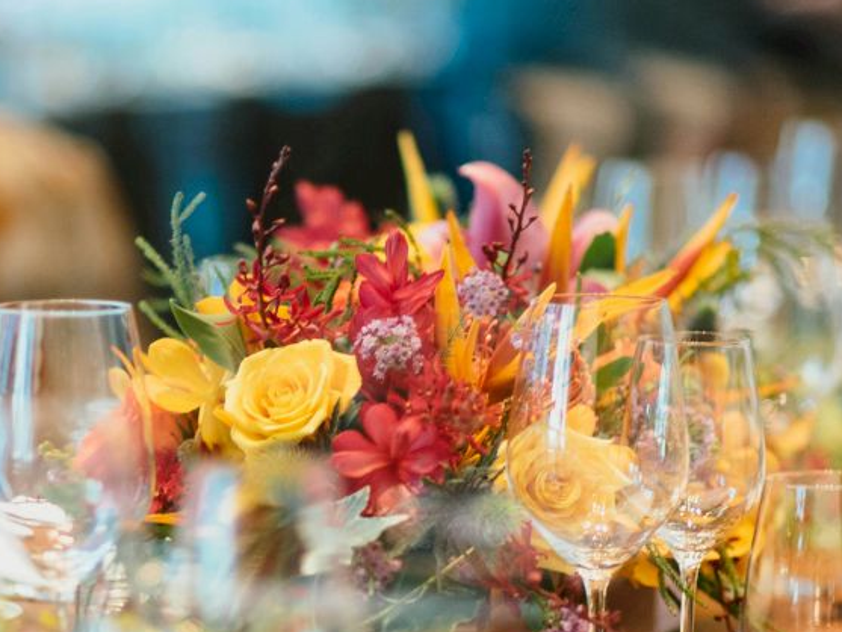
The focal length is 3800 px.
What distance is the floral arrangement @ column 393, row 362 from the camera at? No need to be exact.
1.9 metres
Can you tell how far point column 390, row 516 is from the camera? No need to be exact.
1.8 metres
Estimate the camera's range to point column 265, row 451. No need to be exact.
1.9 metres
